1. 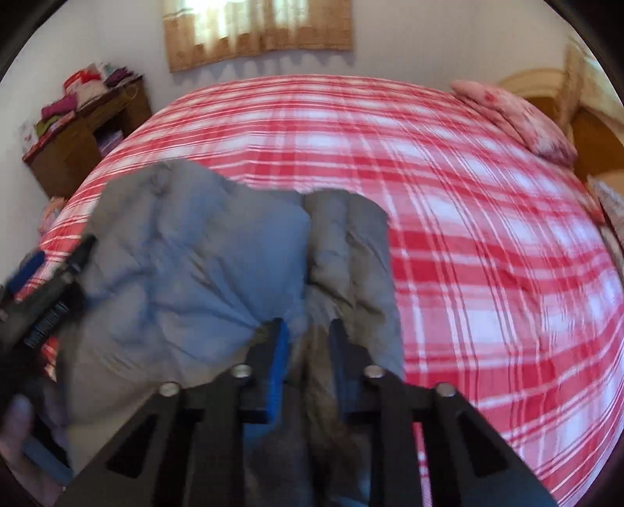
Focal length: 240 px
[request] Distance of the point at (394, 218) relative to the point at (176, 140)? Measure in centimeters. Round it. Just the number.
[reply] 53
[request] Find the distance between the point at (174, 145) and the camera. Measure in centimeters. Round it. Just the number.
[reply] 45
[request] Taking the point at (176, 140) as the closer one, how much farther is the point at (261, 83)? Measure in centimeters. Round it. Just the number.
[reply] 33
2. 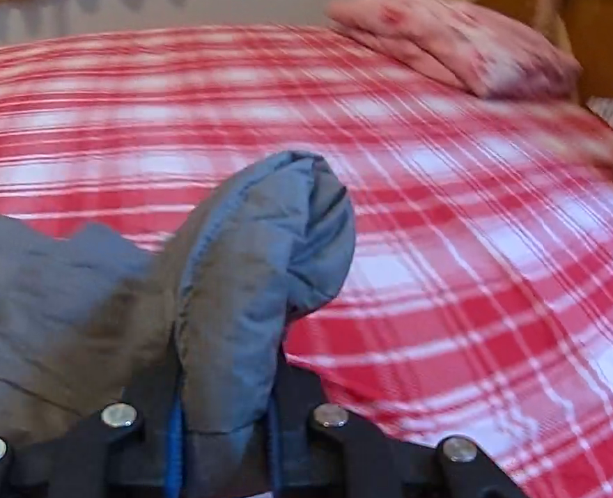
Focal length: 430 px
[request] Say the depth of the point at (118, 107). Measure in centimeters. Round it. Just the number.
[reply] 57
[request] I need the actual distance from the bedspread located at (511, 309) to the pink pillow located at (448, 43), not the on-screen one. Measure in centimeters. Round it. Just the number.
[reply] 70
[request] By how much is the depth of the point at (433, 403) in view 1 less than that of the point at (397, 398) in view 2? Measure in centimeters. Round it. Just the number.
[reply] 21
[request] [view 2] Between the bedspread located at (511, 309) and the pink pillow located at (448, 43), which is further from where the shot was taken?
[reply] pink pillow
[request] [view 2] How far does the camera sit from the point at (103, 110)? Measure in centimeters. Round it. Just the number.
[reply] 56
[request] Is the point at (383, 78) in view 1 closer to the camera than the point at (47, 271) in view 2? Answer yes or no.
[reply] no
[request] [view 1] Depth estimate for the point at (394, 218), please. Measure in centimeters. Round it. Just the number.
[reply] 28
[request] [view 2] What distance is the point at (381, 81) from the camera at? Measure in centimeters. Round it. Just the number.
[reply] 78
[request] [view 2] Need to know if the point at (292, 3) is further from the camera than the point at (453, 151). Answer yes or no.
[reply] yes
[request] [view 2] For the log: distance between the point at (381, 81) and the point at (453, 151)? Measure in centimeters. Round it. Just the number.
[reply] 29
